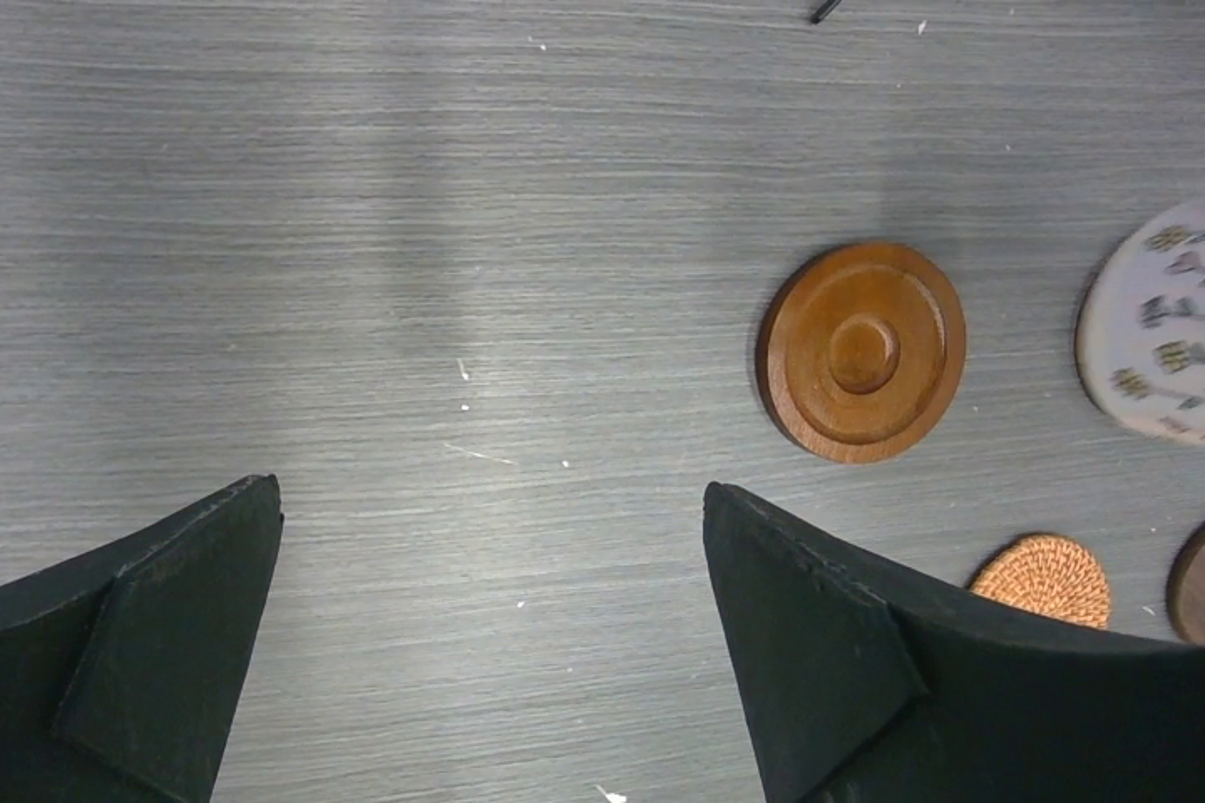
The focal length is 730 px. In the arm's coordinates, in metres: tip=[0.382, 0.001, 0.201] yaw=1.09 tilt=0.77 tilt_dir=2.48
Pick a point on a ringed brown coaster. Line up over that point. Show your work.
Ringed brown coaster: pixel (864, 327)
Where the gripper would land: (423, 398)
Gap right in the picture ≈ 0.214 m
Gap up in the picture ≈ 0.033 m
Picture right, in the arm's axes = (cos(yaw), sin(yaw)) = (cos(1.09), sin(1.09)) = (0.462, 0.887)
Picture up, in the arm's axes = (-sin(yaw), cos(yaw)) = (-0.887, 0.462)
Move = gap right × picture right + gap up × picture up = 0.214 × (0.462, 0.887) + 0.033 × (-0.887, 0.462) = (0.070, 0.205) m
New position = tip + move = (0.382, 0.001) + (0.070, 0.205) = (0.452, 0.206) m
Distance to move = √(0.070² + 0.205²) = 0.217 m
Lined up before the move (within 0.02 m)? 0.217 ≥ 0.02, so no
